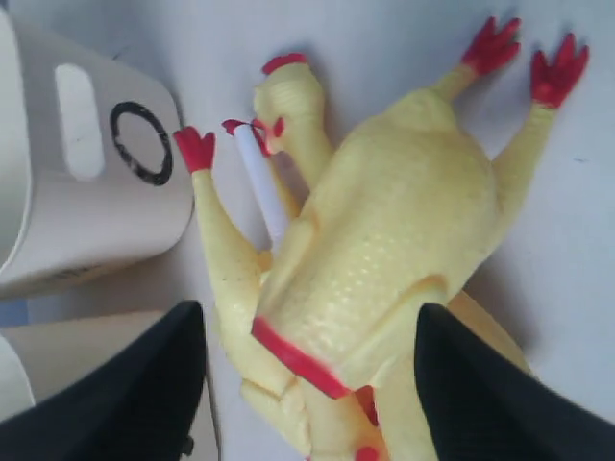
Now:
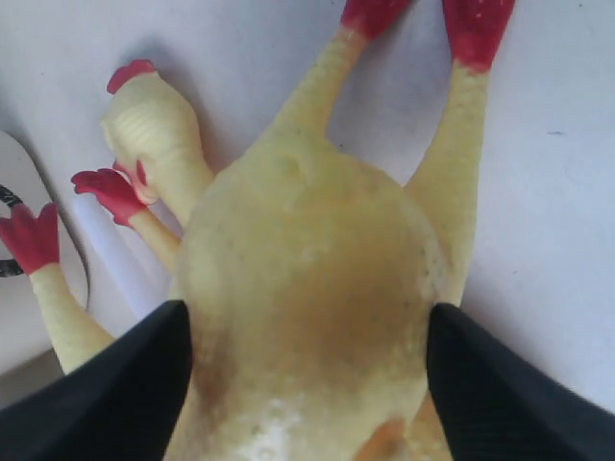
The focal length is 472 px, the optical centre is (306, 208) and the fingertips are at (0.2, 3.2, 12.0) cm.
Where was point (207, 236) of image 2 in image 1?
[360, 141]
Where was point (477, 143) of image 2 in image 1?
[538, 149]
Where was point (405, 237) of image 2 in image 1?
[478, 162]
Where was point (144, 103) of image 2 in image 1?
[296, 80]
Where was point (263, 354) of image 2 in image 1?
[380, 198]
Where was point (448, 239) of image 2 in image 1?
[503, 194]
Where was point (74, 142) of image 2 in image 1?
[217, 103]
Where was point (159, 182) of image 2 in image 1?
[291, 135]
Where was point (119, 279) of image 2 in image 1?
[258, 186]
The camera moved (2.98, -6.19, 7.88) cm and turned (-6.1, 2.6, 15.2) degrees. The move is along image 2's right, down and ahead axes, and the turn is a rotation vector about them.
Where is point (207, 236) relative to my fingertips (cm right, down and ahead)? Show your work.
Same point in image 1: (360, 141)
Lens distortion: small
Corrected for the turn = (360, 141) rotated by (6.1, -2.6, -15.2) degrees = (313, 80)
Disparity in y = 80 - 236 = -156 px
Pixels from centre = 80 - 208 = -128 px
Depth = (focal length * move down - pixels from centre * move ahead) / disparity = (472 * (-6.19) - (-128) * 7.88) / (-156) = (-2921.68 - (-1008.64)) / (-156) = -1913.04 / (-156) = 12.3 cm
Right of the camera = (x - centre x) * depth / focal length = (207 - 306) * 12.3 / 472 = -2.6 cm
Down from the camera = (y - centre y) * depth / focal length = (236 - 208) * 12.3 / 472 = 0.7 cm
Offset = (right, down, depth) - fingertips = (-2.6, 0.7, 12.3) - (0.2, 3.2, 12.0) = (-2.8, -2.5, 0.3) cm
Between the fingers? no
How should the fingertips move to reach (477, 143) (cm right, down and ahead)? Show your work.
Same point in image 1: (538, 149)
Lens distortion: small
Corrected for the turn = (538, 149) rotated by (6.1, -2.6, -15.2) degrees = (488, 43)
Disparity in y = 43 - 143 = -100 px
Pixels from centre = 43 - 208 = -165 px
Depth = (focal length * move down - pixels from centre * move ahead) / disparity = (472 * (-6.19) - (-165) * 7.88) / (-100) = (-2921.68 - (-1300.2)) / (-100) = -1621.48 / (-100) = 16.2 cm
Right of the camera = (x - centre x) * depth / focal length = (477 - 306) * 16.2 / 472 = 5.9 cm
Down from the camera = (y - centre y) * depth / focal length = (143 - 208) * 16.2 / 472 = -2.2 cm
Offset = (right, down, depth) - fingertips = (5.9, -2.2, 16.2) - (0.2, 3.2, 12.0) = (5.7, -5.4, 4.2) cm
Between the fingers? no
